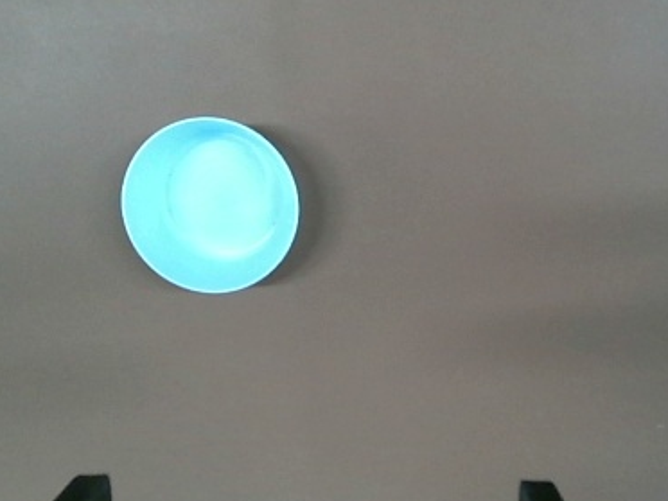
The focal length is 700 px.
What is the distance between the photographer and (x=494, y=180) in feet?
1.62

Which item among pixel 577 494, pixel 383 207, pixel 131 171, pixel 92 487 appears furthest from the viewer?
pixel 577 494

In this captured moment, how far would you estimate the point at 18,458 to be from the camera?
569 mm

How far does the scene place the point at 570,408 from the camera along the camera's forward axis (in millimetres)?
527

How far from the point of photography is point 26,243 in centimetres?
52.7

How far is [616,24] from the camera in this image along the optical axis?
463mm

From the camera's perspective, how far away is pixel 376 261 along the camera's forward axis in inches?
20.15

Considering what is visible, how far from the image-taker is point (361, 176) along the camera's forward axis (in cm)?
49.9

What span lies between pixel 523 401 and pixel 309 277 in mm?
190

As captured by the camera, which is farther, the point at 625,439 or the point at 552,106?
the point at 625,439

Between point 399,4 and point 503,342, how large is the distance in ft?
0.84

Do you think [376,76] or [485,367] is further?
[485,367]

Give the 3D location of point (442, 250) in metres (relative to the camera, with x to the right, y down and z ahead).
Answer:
(0.080, 0.000, 0.507)

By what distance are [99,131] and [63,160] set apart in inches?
1.37

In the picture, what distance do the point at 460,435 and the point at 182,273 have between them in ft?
0.81

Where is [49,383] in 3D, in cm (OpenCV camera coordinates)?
(-22.1, 10.4, 55.2)

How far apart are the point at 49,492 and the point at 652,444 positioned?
0.48 m

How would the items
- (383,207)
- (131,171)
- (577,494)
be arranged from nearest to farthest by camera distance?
(131,171) → (383,207) → (577,494)

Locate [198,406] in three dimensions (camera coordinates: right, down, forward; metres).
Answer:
(-0.105, 0.122, 0.548)

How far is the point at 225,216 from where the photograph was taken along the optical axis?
1.674ft

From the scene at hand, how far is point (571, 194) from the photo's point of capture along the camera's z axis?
0.49m

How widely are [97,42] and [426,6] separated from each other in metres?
0.23

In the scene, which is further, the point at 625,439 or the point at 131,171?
the point at 625,439
